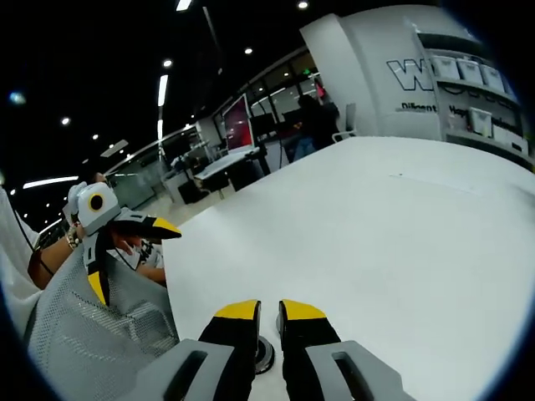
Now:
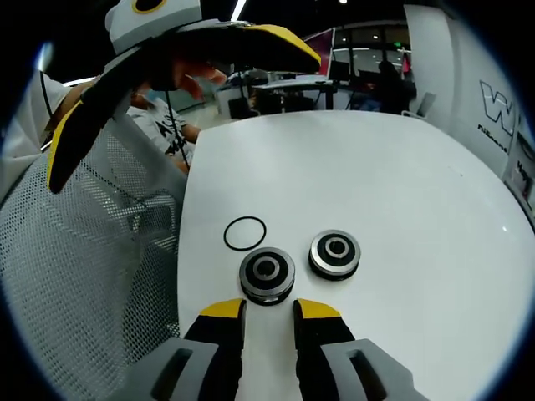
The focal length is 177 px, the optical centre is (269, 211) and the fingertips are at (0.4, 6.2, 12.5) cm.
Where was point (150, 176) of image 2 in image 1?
[131, 293]
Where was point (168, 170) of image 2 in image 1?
[142, 284]
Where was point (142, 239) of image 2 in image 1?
[144, 344]
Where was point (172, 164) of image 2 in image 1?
[145, 279]
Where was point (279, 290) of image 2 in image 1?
[264, 362]
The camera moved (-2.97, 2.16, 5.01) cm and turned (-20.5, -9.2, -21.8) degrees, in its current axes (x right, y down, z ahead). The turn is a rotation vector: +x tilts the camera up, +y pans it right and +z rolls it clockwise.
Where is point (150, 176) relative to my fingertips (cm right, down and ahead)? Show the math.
Match in image 1: (131, 293)
Lens distortion: too large to triangulate
Depth: about 21.0 cm
Right of the camera: about -17.2 cm
Down from the camera: about -5.1 cm
From the fingertips = (right, down, depth) - fingertips = (-17.2, -5.1, 21.0) - (0.4, 6.2, 12.5) = (-17.6, -11.3, 8.5) cm
Between the fingers? no
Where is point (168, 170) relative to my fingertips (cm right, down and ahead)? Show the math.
Match in image 1: (142, 284)
Lens distortion: too large to triangulate
Depth: about 25.1 cm
Right of the camera: about -16.7 cm
Down from the camera: about -6.9 cm
From the fingertips = (right, down, depth) - fingertips = (-16.7, -6.9, 25.1) - (0.4, 6.2, 12.5) = (-17.1, -13.1, 12.6) cm
Between the fingers? no
